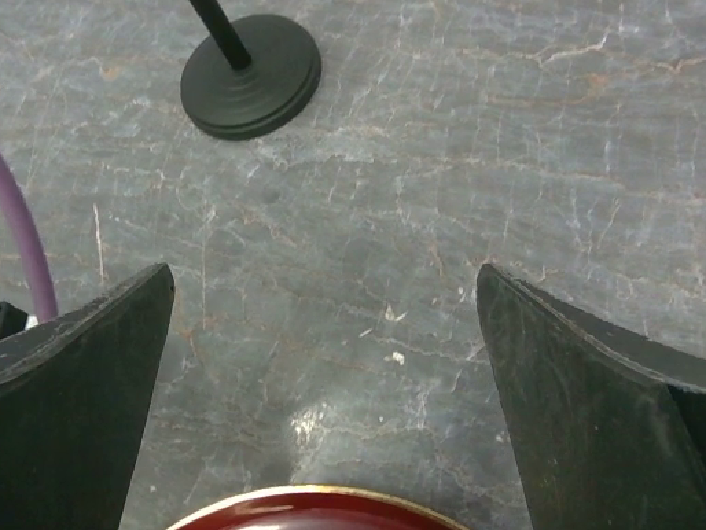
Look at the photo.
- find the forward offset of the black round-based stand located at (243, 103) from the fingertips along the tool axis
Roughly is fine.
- about 0.23 m
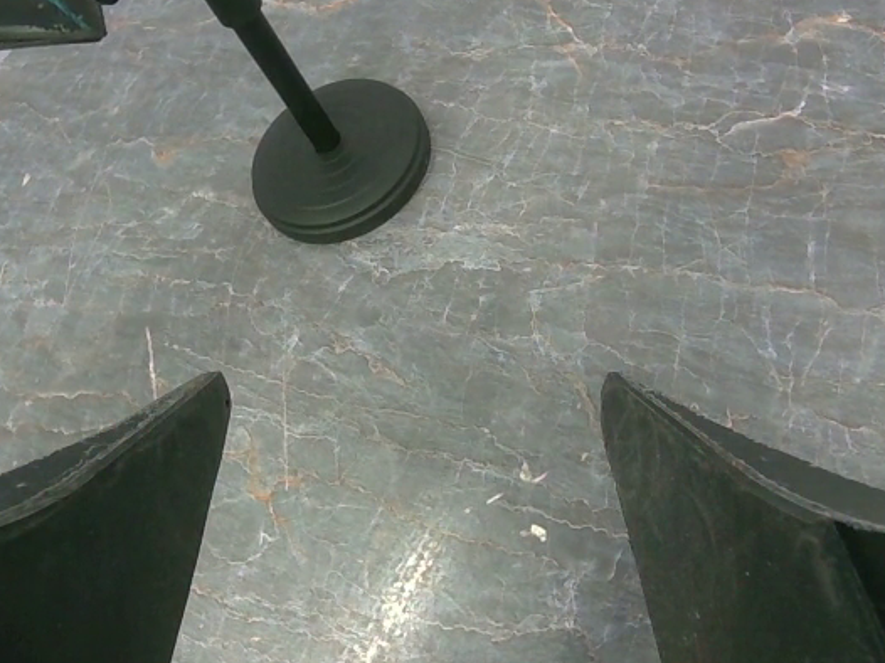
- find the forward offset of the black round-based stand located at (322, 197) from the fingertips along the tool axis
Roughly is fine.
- about 0.21 m
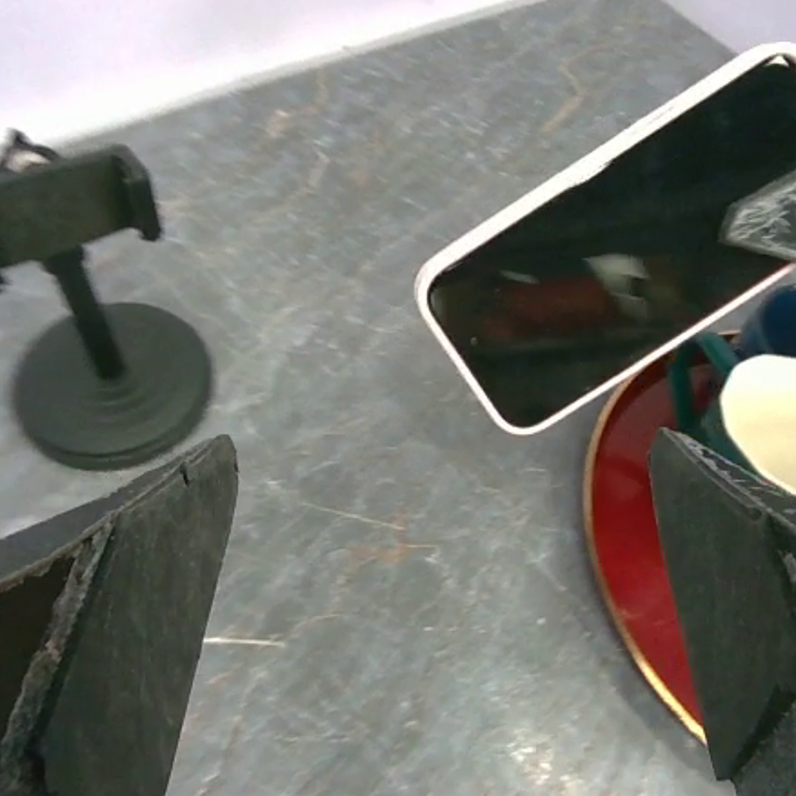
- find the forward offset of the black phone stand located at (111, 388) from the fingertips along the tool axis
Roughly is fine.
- about 0.17 m
